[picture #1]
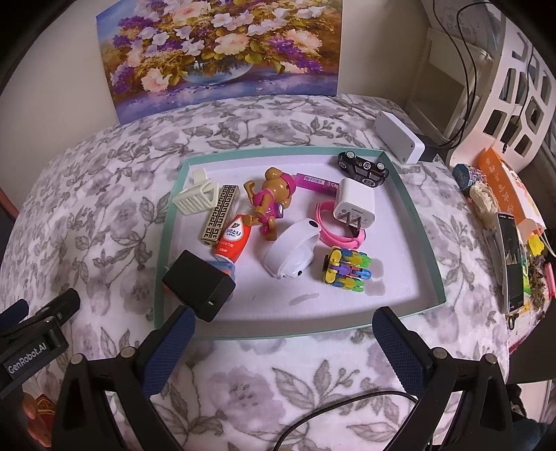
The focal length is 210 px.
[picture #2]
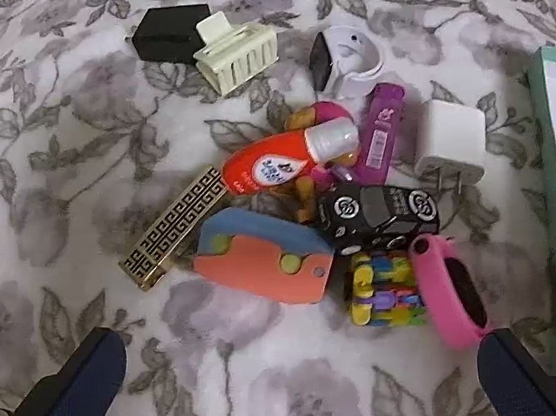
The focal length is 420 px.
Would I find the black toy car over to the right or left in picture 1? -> right
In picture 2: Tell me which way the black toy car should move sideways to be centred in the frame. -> left
